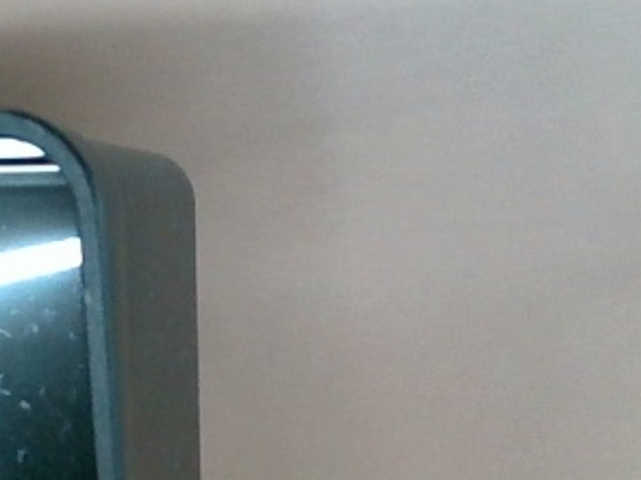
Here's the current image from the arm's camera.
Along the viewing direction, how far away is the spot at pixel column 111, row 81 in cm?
30.0 centimetres

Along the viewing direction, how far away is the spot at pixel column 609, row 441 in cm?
36.8 centimetres

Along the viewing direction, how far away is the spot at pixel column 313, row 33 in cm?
30.4 centimetres

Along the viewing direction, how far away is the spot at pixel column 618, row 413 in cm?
36.4 centimetres

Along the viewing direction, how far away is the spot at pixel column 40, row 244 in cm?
18.1 centimetres

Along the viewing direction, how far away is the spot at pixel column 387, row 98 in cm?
31.4 centimetres

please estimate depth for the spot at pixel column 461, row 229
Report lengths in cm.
33.2 centimetres

